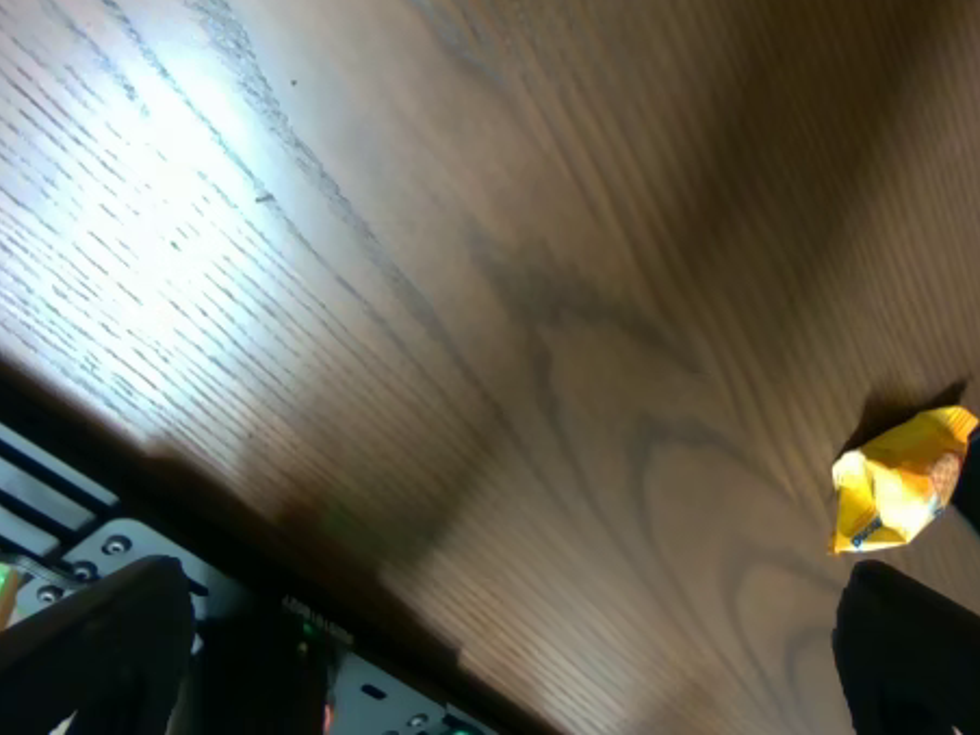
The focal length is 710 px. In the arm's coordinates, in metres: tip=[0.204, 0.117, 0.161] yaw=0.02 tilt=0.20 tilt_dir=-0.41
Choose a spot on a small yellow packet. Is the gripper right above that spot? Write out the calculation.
Small yellow packet: at (896, 475)
Where the gripper would land: (416, 186)
Gap right in the image ≈ 0.206 m
Gap up in the image ≈ -0.133 m
Image right, in the arm's axes = (cos(yaw), sin(yaw)) = (cos(0.02), sin(0.02)) = (1.000, 0.020)
Image up, in the arm's axes = (-sin(yaw), cos(yaw)) = (-0.020, 1.000)
Move = gap right * image right + gap up * image up = 0.206 * (1.000, 0.020) + (-0.133) * (-0.020, 1.000) = (0.209, -0.129) m
New position = tip + move = (0.204, 0.117) + (0.209, -0.129) = (0.413, -0.012) m
Distance to move = sqrt(0.209^2 + (-0.129)^2) = 0.246 m
Lined up (within 0.02 m)? 0.246 >= 0.02, so no
